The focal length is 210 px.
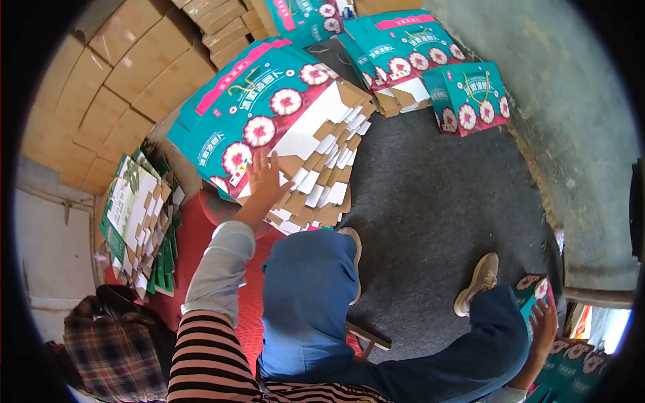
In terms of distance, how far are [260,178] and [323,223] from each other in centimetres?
26.1

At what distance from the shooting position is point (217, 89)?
486 mm

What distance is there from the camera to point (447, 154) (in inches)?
27.28

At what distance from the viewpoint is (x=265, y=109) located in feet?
1.686

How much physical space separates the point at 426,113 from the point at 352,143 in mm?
391

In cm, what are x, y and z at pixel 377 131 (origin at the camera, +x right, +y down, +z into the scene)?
(17.8, -30.0, 73.2)

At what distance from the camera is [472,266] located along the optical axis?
1.954ft

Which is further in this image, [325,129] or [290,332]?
[325,129]

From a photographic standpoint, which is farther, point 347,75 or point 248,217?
point 347,75

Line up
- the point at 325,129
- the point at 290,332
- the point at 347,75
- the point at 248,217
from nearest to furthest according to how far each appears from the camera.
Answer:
1. the point at 290,332
2. the point at 248,217
3. the point at 325,129
4. the point at 347,75

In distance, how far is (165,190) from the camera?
1.978 ft

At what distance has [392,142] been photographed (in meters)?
0.724

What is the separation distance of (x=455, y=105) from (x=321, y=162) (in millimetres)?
498

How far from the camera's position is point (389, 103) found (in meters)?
0.674

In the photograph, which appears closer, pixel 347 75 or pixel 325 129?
pixel 325 129

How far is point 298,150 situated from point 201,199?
0.460 metres

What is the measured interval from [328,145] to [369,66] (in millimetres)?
419

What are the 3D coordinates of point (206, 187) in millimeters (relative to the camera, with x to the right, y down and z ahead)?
(-547, -102, 791)

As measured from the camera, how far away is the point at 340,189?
0.631 meters

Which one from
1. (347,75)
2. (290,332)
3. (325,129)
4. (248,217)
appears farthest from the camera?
(347,75)

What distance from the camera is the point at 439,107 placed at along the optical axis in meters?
0.613

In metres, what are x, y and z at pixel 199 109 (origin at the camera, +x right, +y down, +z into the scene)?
(-0.395, -0.307, 0.478)

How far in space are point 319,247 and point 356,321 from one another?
51.0 centimetres
